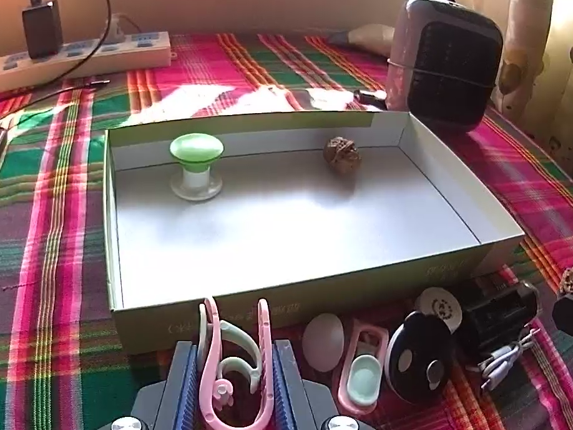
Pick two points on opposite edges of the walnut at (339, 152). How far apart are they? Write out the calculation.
True span ≈ 2.7 cm
Opposite edges: (328, 141), (355, 168)
Apparent span = √((355 − 328)² + (168 − 141)²) = 38 px
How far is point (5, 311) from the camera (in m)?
0.179
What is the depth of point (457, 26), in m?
0.257
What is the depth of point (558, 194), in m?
0.296
